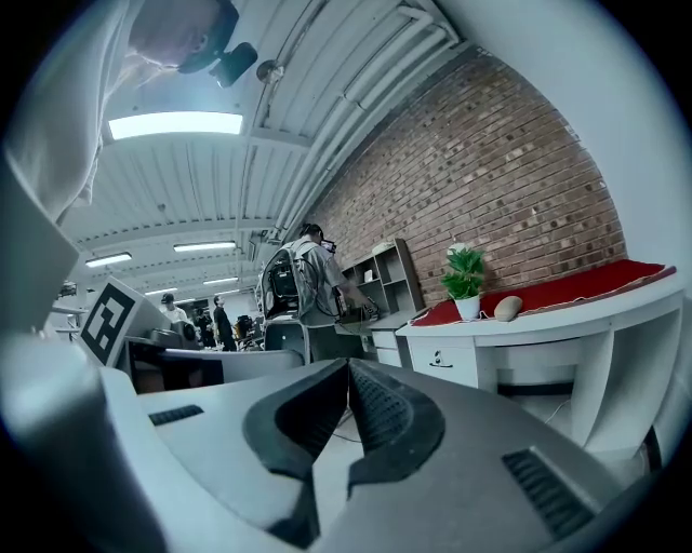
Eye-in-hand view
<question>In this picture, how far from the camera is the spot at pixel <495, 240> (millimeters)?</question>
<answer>791 millimeters</answer>
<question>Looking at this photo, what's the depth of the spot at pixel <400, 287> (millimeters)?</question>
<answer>1413 millimeters</answer>
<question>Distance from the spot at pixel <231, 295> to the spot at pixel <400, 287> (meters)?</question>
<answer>4.739 meters</answer>
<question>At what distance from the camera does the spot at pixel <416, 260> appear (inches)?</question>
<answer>49.9 inches</answer>
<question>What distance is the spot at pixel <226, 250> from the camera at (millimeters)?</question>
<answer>3514 millimeters</answer>
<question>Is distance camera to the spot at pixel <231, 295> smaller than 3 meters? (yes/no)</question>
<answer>no</answer>
